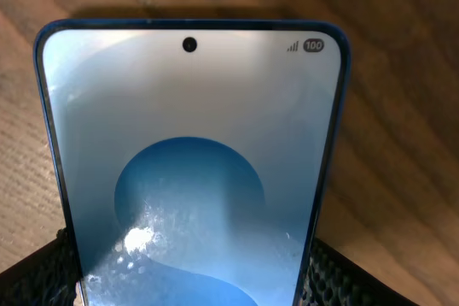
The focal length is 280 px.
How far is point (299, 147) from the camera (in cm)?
7.3
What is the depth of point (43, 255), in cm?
7.6
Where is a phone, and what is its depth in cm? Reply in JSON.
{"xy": [191, 103], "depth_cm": 6.9}
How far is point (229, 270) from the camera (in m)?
0.09
